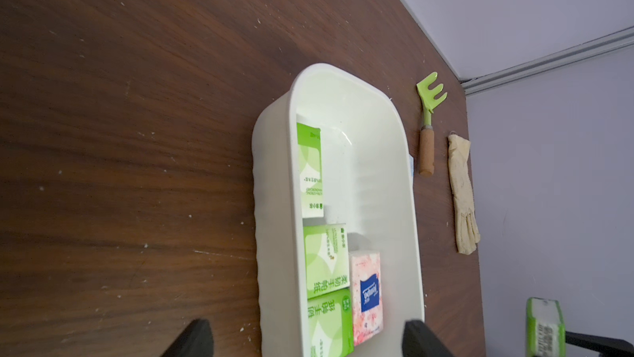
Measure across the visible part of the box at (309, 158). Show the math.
Physical size ≈ 7.1 cm
Endpoints: (308, 126), (312, 217)
Size in pixels = √((312 − 308)² + (217 − 126)²) = 91 px
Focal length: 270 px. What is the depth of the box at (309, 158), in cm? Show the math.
Depth = focal length × physical size ÷ size in pixels = 270 × 7.1 ÷ 91 = 21.1 cm
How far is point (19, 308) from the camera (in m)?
0.120
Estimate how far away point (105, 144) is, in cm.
15.0
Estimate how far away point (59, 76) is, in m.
0.140
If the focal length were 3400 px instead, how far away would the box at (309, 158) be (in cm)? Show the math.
Depth = focal length × physical size ÷ size in pixels = 3400 × 7.1 ÷ 91 = 265.3 cm
